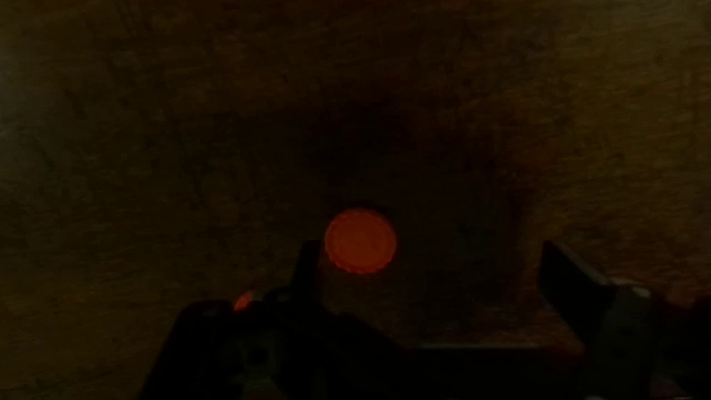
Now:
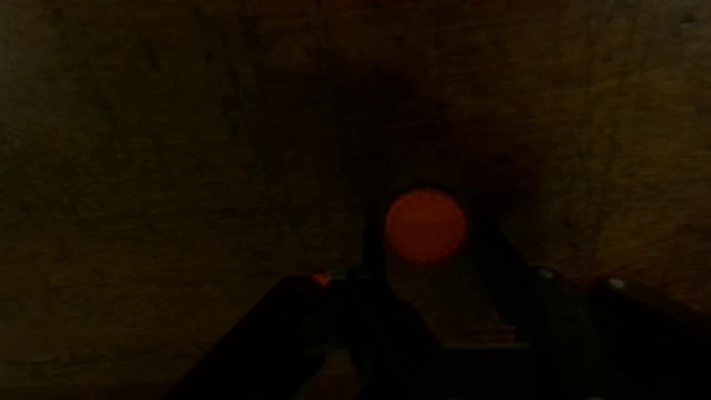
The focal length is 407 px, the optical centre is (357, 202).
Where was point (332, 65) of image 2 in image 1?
[231, 103]
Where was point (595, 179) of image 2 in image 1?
[479, 189]
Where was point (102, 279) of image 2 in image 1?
[57, 306]
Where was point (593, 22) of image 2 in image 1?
[446, 53]
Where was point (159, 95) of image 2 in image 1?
[86, 138]
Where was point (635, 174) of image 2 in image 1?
[514, 182]
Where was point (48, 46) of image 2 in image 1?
out of view
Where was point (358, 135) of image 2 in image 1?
[264, 162]
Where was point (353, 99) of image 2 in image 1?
[254, 131]
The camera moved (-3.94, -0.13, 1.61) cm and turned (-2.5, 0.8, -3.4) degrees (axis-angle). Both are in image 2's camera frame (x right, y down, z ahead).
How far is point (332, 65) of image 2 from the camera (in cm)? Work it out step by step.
Match in image 1: (231, 103)
Lens distortion: small
Without the rotation = (231, 103) rotated by (2.5, -0.8, 3.4) degrees = (230, 76)
Parallax in x = 230 - 332 = -102 px
Pixels from centre = 230 - 357 = -127 px
Depth = (focal length * move right - pixels from centre * move ahead) / parallax = (407 * (-3.94) - (-127) * 1.61) / (-102) = (-1603.58 - (-204.47)) / (-102) = -1399.11 / (-102) = 13.7 cm
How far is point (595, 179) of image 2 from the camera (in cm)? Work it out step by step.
Match in image 1: (479, 189)
Lens distortion: small
Without the rotation = (479, 189) rotated by (2.5, -0.8, 3.4) degrees = (474, 178)
Parallax in x = 474 - 595 = -121 px
Pixels from centre = 474 - 357 = 117 px
Depth = (focal length * move right - pixels from centre * move ahead) / parallax = (407 * (-3.94) - 117 * 1.61) / (-121) = (-1603.58 - 188.37) / (-121) = -1791.95 / (-121) = 14.8 cm
